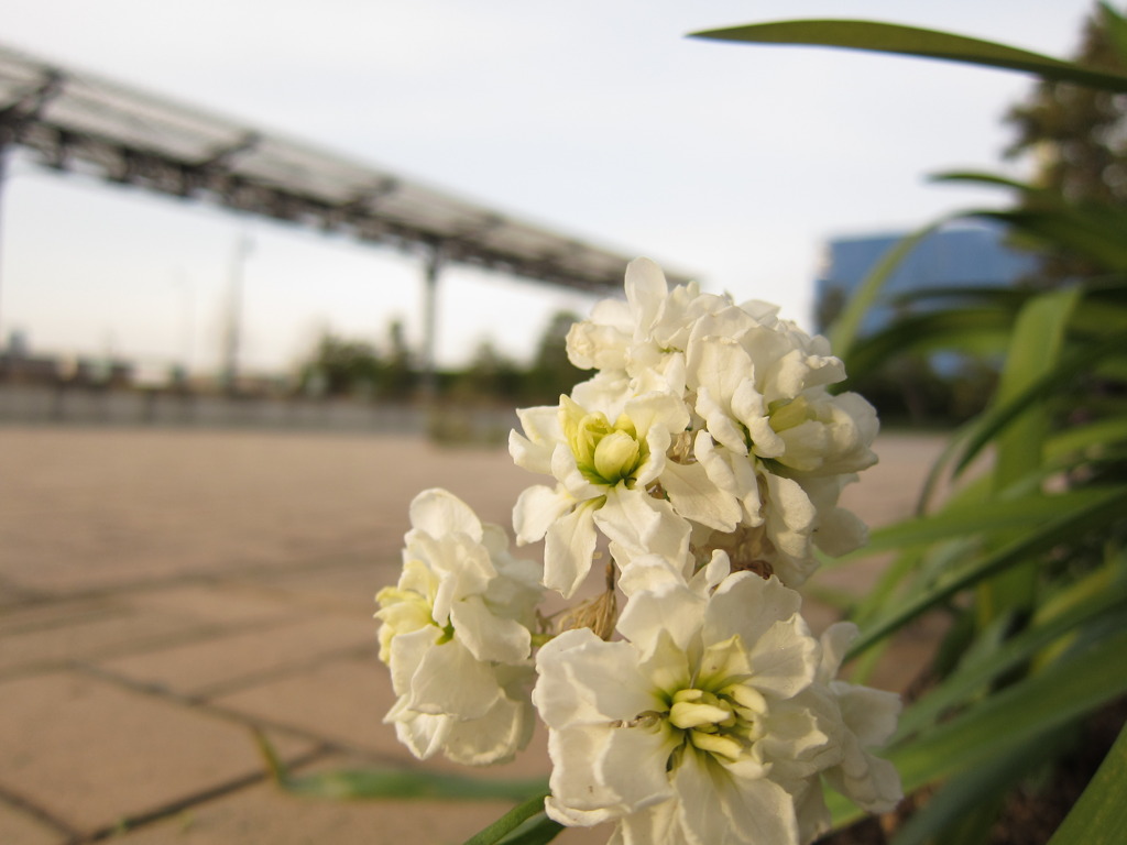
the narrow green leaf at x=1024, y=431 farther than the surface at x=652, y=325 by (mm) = 137
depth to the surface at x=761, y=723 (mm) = 202
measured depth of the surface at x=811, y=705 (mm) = 206
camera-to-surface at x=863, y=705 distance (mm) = 224
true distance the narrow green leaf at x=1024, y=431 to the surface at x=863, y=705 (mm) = 166
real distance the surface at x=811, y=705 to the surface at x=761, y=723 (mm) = 11
